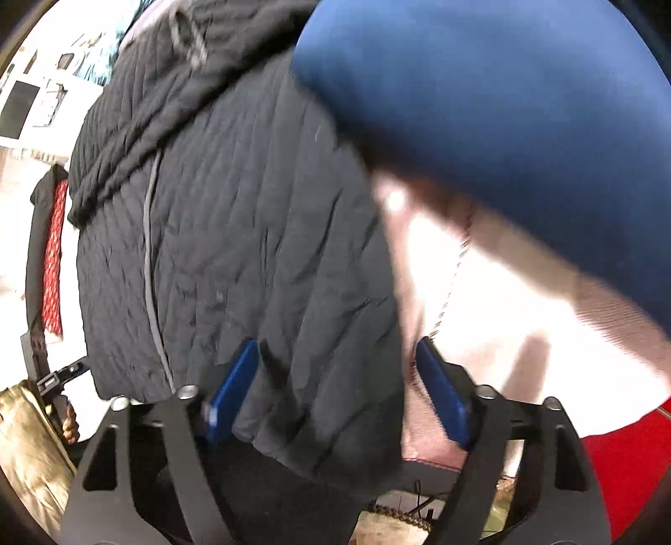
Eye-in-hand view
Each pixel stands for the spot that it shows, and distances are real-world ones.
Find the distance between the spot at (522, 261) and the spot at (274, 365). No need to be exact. 130 mm.
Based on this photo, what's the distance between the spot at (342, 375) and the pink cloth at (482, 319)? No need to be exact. 70 mm.
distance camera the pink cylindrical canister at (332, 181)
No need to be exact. No pink cylindrical canister in view, so I can't say.
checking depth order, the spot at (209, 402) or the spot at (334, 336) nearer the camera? The spot at (209, 402).
